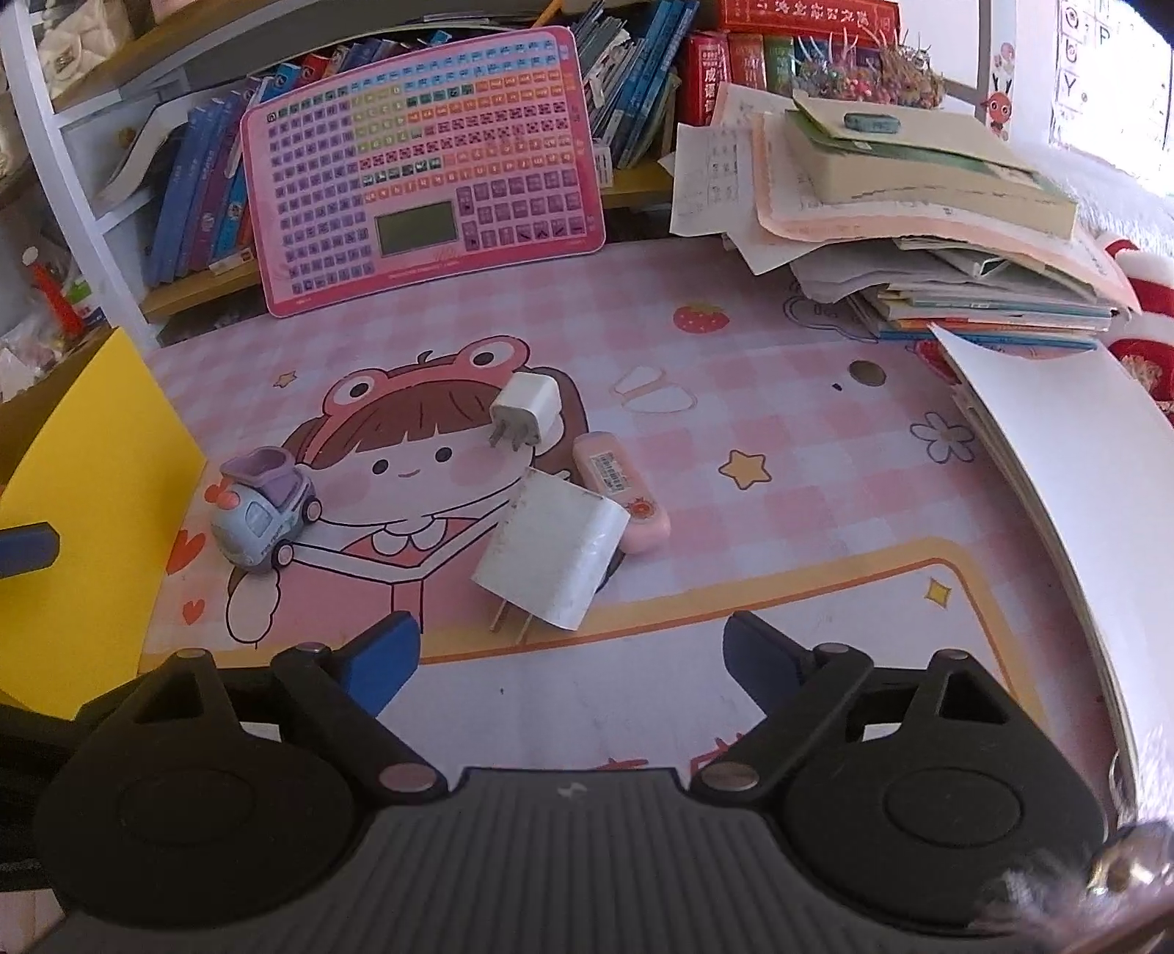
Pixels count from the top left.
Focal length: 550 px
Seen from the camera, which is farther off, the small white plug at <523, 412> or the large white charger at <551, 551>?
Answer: the small white plug
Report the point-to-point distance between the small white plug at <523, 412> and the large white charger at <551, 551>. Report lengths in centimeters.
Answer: roughly 9.6 cm
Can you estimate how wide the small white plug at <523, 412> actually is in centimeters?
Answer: roughly 3.7 cm
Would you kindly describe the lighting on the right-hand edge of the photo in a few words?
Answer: Very bright, overexposed near the top
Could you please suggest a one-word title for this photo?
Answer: Desktop
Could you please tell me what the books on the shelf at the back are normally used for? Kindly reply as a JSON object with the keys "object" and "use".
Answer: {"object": "books", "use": "reading and studying"}
